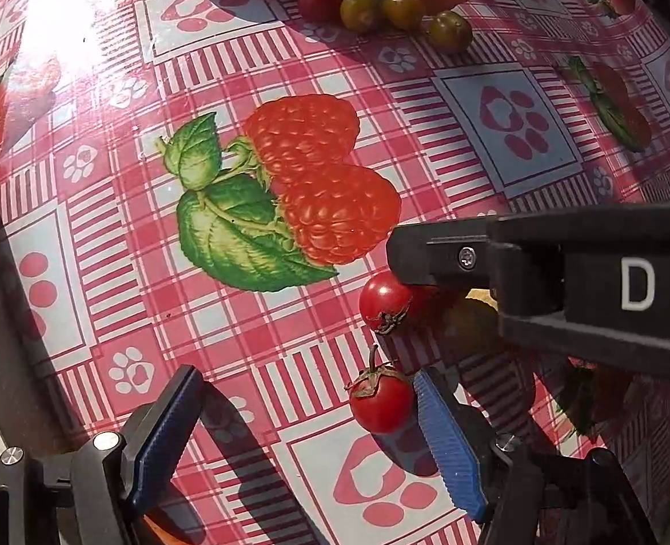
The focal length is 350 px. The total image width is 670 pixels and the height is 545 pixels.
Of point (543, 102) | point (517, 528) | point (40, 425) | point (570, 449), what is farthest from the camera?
point (543, 102)

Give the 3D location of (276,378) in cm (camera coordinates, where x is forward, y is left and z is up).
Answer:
(11.7, 2.0, -3.7)

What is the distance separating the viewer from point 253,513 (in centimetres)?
10.8

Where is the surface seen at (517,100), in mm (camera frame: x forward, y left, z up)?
(153, -98, 90)

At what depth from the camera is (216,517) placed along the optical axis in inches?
4.15

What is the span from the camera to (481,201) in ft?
0.455

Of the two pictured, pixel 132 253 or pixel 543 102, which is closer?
pixel 132 253

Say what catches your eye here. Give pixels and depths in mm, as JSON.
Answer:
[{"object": "red checked tablecloth", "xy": [303, 115], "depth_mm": 134}, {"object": "red cherry tomato", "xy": [385, 299], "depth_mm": 112}, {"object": "stemmed red tomato", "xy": [380, 402], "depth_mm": 106}]

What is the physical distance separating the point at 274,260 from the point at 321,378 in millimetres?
45

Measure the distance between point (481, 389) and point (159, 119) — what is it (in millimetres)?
172

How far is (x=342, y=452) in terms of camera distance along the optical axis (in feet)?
0.381

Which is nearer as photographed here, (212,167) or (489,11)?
(212,167)

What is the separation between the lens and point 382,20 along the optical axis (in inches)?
5.41

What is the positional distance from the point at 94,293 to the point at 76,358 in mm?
27

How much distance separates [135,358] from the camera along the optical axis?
0.111m

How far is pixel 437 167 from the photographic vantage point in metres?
0.138

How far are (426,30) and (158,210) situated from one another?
0.532ft

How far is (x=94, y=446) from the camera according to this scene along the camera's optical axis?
2.44 inches
